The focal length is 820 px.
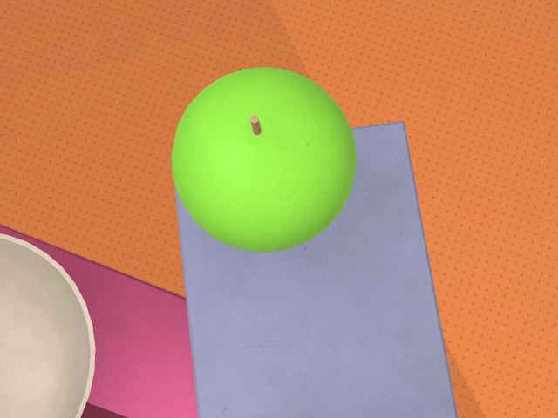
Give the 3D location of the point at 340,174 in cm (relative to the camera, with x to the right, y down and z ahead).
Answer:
(1.9, -1.1, 25.5)

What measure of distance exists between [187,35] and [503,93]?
1.986 feet

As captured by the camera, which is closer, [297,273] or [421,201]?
[297,273]

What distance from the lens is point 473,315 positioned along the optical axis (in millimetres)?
1406

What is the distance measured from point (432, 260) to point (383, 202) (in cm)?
116.6

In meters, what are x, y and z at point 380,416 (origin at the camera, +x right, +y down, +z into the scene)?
(0.034, 0.070, 0.277)

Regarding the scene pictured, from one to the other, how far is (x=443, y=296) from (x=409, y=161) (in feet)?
3.79

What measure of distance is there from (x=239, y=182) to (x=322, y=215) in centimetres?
2.9

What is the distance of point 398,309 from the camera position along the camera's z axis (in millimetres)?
285

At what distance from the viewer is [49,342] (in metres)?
0.54

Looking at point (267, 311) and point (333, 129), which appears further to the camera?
point (267, 311)

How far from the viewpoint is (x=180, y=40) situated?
1568 millimetres

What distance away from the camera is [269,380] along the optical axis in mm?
282

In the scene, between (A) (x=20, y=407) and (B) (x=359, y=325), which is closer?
(B) (x=359, y=325)

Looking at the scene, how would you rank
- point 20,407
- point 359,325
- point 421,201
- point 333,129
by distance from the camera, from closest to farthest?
point 333,129, point 359,325, point 20,407, point 421,201

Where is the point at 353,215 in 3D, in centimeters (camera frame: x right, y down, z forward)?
(2.7, 0.2, 29.5)

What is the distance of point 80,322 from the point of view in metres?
0.51

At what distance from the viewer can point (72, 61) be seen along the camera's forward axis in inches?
61.82

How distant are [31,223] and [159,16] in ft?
1.53

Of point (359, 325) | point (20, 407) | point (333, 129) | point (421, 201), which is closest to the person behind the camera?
point (333, 129)

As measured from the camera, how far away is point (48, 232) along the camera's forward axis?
4.879 ft

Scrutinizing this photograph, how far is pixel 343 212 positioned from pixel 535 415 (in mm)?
1188

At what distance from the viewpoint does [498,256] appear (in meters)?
1.43
